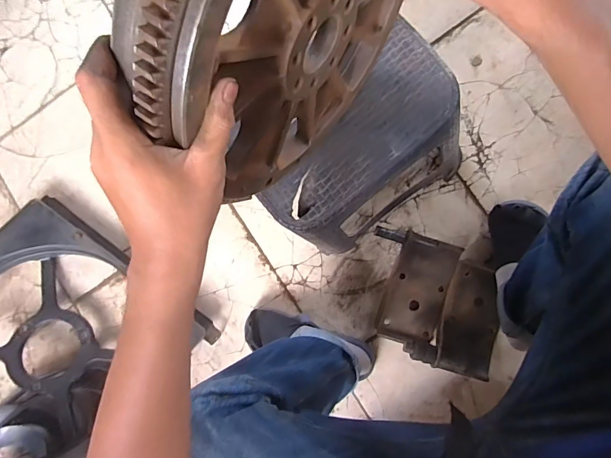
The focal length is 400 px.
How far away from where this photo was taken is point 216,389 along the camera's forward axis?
39.5 cm

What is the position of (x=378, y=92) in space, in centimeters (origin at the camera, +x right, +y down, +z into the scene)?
(9.2, -16.7, 48.6)

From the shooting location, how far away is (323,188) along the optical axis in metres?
0.497

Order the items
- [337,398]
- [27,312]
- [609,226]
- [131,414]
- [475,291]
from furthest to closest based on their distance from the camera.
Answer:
[27,312]
[475,291]
[337,398]
[609,226]
[131,414]

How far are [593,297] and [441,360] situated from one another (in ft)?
1.211

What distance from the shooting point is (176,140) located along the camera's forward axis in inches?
10.30

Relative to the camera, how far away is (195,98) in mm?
240

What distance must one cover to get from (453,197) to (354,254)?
221 mm

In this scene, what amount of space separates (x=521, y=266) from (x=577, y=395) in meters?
0.213

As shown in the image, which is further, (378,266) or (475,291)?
(378,266)

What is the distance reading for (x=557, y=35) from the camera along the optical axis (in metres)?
0.215

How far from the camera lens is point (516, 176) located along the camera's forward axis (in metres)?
0.712

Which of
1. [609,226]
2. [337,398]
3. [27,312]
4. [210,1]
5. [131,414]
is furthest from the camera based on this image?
[27,312]

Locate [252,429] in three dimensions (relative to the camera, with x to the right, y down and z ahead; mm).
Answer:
(-44, 175, 355)

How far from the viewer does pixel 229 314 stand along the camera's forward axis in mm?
839

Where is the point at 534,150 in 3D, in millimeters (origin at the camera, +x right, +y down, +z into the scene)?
(426, -146, 694)

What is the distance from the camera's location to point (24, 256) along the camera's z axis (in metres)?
0.915

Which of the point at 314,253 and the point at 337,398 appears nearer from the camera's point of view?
the point at 337,398

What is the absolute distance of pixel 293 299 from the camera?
2.631 ft

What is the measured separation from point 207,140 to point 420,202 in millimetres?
573

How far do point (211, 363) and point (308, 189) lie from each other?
50.0 cm

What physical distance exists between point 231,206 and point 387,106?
1.485 ft

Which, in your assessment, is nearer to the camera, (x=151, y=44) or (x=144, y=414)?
(x=151, y=44)
